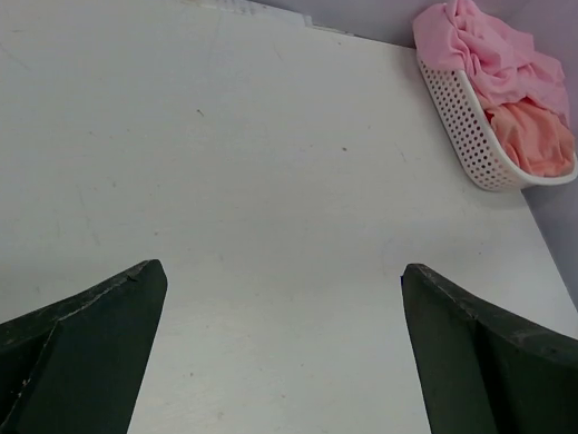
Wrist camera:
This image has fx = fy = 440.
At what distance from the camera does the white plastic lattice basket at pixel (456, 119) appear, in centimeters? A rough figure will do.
71 cm.
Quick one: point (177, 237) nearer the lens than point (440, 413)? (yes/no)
No.
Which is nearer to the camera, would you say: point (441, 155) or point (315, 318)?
Point (315, 318).
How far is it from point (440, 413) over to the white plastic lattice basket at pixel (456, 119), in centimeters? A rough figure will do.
68 cm.
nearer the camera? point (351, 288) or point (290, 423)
Point (290, 423).
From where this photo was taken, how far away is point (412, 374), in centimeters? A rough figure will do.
51 cm.
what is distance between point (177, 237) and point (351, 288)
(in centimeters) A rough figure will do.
21 cm.
